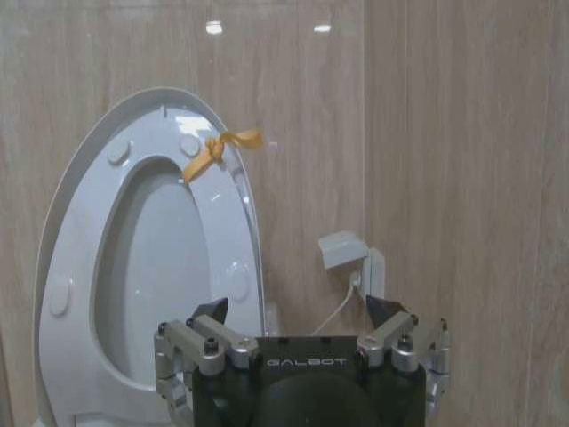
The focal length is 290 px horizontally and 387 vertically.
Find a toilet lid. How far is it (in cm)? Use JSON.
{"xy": [140, 246], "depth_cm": 53.8}
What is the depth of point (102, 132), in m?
0.543
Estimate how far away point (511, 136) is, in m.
0.312
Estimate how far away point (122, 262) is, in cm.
52.7
